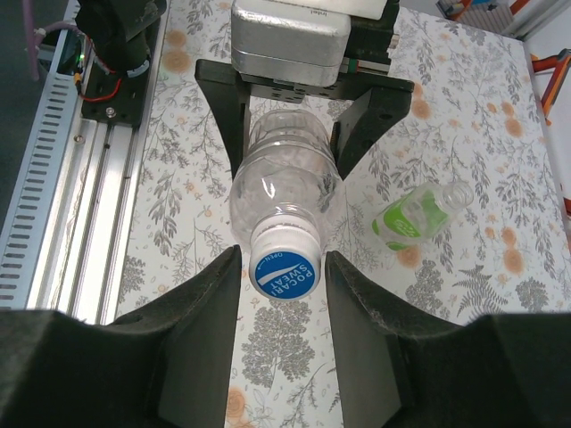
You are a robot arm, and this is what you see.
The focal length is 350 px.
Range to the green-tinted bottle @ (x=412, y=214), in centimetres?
40.7
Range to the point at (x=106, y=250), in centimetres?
40.6
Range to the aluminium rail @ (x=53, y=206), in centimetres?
40.5
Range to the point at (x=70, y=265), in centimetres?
39.2
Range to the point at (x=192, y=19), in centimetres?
53.5
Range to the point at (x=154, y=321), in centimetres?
7.4
